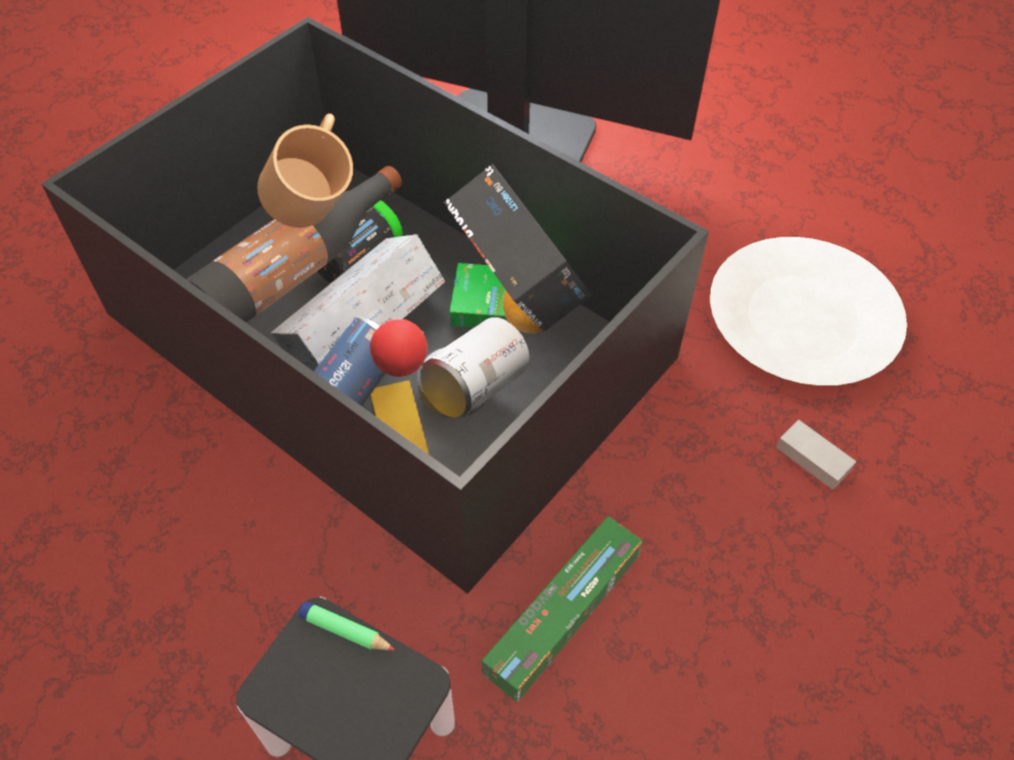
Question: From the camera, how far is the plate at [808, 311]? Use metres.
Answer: 1.24 metres.

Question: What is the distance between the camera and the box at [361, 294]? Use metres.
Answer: 1.13 metres.

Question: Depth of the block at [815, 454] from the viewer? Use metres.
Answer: 1.09 metres.

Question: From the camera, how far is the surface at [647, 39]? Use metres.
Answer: 1.22 metres.

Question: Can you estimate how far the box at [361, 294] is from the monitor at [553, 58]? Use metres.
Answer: 0.43 metres.

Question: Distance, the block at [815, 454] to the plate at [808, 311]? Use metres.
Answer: 0.23 metres.

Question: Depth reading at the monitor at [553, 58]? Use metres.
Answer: 1.29 metres.

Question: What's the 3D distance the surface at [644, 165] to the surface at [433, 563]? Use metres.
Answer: 0.69 metres.

